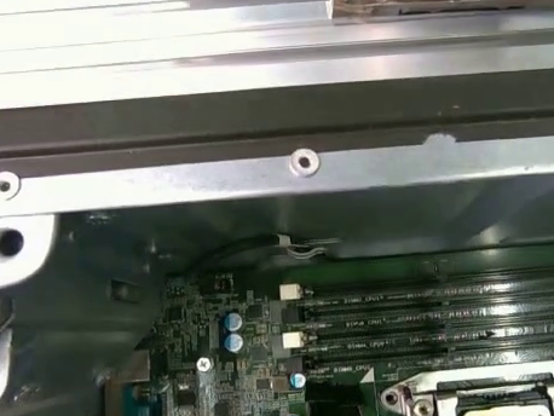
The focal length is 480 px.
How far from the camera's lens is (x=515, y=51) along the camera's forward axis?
0.883ft

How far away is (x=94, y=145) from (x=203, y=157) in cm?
1.8

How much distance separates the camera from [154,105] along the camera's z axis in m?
0.083

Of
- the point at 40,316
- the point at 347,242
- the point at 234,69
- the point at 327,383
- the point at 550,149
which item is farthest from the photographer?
the point at 234,69

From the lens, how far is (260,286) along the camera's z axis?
0.227m

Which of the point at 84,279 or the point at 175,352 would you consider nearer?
the point at 84,279

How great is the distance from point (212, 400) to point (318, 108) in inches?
6.84

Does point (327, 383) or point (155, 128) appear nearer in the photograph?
point (155, 128)

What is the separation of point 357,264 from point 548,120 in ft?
0.494

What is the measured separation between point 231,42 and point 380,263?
5.96 inches

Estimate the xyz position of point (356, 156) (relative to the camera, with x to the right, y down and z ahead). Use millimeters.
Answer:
(13, -9, 80)

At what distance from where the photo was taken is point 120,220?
0.128m

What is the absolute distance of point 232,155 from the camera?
0.081 m

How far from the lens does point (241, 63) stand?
273mm

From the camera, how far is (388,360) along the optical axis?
0.702 ft

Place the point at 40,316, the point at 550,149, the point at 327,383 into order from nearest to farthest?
1. the point at 550,149
2. the point at 40,316
3. the point at 327,383

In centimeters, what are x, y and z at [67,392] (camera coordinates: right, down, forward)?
(-6.0, 5.3, 13.7)

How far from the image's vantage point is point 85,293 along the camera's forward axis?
0.403ft

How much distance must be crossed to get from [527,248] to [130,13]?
0.837ft

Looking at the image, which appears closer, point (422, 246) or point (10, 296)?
point (10, 296)

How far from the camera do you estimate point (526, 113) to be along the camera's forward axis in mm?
80

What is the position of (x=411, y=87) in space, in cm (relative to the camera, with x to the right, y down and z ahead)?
(2.3, -2.1, 8.1)

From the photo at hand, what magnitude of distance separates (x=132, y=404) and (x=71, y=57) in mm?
191
